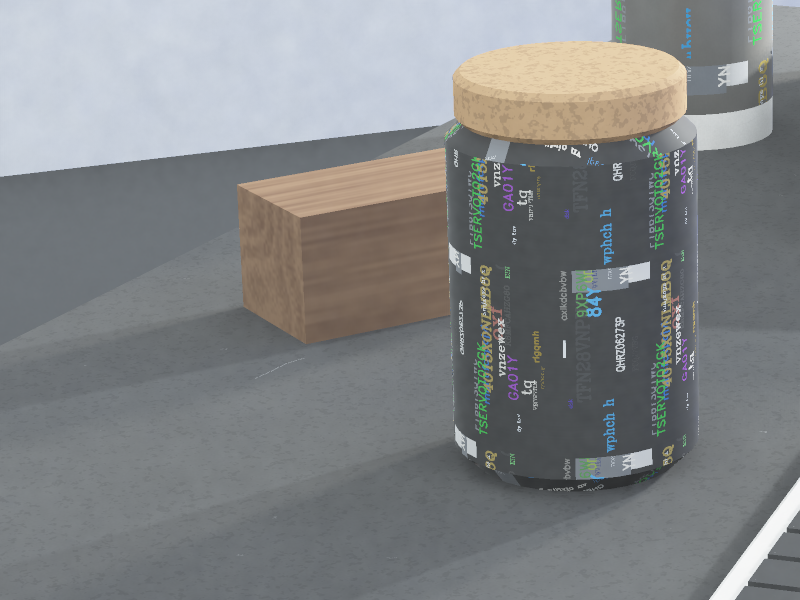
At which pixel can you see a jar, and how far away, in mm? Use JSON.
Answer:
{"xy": [573, 264], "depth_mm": 887}

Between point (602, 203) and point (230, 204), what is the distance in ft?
11.99

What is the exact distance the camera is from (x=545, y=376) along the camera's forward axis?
2.948 ft

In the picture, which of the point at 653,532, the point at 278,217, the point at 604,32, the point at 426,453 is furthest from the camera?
the point at 604,32

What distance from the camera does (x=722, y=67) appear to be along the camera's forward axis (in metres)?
1.26

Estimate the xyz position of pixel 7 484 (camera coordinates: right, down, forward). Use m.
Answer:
(-0.119, 0.056, 0.937)

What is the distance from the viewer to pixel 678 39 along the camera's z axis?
4.118ft

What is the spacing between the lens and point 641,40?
126.3cm

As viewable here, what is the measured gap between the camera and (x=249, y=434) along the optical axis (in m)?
0.97

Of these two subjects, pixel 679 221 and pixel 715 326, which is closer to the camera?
pixel 679 221

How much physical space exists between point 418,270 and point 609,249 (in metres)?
0.19

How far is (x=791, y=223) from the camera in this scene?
1.17 metres

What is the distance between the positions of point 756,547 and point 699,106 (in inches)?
17.88

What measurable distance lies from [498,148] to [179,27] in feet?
12.72

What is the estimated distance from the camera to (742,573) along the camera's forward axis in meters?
0.82

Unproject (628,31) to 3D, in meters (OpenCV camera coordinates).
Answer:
(0.094, -0.110, 1.268)

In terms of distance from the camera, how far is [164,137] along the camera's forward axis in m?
4.77

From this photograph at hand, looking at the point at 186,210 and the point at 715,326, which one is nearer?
the point at 715,326
